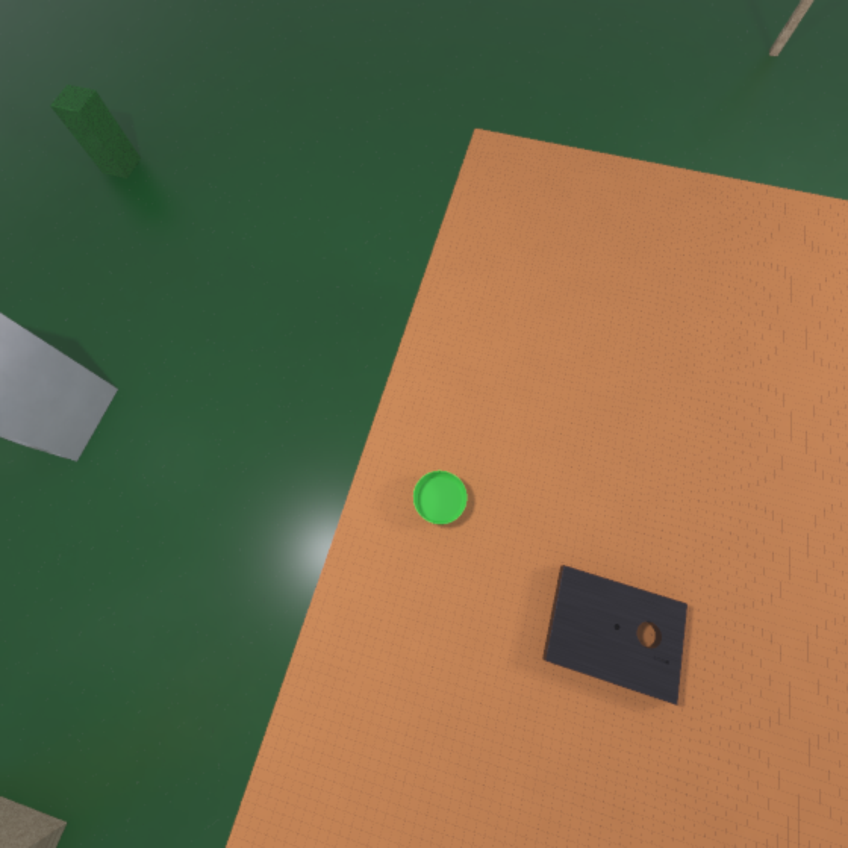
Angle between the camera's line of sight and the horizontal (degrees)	70 deg
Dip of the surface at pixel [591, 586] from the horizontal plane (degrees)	0 deg
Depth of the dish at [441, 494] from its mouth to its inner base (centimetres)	1.5cm
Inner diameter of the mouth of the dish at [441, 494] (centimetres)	7.5cm
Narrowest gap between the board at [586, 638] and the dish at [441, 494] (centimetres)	15.3cm
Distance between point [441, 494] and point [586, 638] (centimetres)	26.5cm
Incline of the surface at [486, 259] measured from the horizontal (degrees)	0 deg
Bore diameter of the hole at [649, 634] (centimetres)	3.2cm
